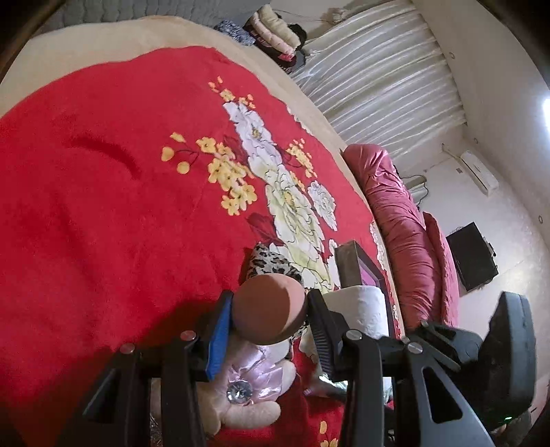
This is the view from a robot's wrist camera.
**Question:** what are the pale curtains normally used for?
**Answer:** they're normally used to cover a window and block light or give privacy.

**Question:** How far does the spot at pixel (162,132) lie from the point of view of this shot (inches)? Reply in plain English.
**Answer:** Maybe 6 in.

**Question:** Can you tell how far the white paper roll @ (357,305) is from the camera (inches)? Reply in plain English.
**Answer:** I'd estimate 8 in.

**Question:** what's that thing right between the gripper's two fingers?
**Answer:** it's a round, brownish-pink ball-like object.

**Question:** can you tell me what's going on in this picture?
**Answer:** a robot gripper is over a bed with a red floral cover, with a round object between its fingers, a soft toy and other small items nearby, and pink bedding and curtains further back.

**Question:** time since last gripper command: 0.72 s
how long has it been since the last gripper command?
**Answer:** 0.72 s

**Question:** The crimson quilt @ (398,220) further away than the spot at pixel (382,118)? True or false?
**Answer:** False.

